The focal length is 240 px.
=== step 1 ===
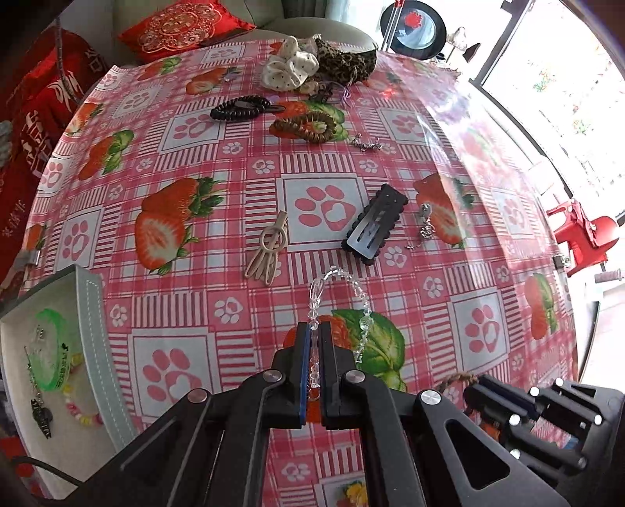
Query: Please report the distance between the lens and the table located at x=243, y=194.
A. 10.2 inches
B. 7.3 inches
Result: B
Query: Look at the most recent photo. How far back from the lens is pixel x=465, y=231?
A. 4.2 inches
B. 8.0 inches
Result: B
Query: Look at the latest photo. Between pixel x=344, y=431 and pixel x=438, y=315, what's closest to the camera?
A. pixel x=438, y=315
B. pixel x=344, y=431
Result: B
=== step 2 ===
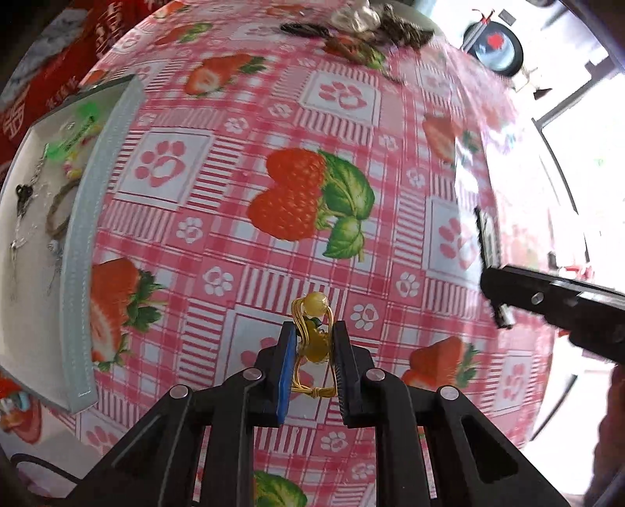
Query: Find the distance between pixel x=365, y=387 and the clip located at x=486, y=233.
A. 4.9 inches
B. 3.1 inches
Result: A
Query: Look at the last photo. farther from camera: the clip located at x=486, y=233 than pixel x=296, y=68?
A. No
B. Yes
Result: A
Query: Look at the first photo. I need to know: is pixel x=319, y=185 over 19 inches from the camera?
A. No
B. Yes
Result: A
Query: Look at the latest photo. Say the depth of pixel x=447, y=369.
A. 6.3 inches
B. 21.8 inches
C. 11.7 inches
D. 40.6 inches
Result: A
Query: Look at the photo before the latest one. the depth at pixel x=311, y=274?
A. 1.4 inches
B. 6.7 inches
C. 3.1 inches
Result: B
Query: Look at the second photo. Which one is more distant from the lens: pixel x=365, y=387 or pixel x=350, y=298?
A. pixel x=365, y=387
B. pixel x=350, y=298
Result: B
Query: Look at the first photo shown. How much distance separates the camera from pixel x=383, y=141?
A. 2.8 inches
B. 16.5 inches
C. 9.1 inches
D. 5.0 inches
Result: C
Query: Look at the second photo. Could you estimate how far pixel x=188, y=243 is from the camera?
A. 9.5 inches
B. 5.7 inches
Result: B
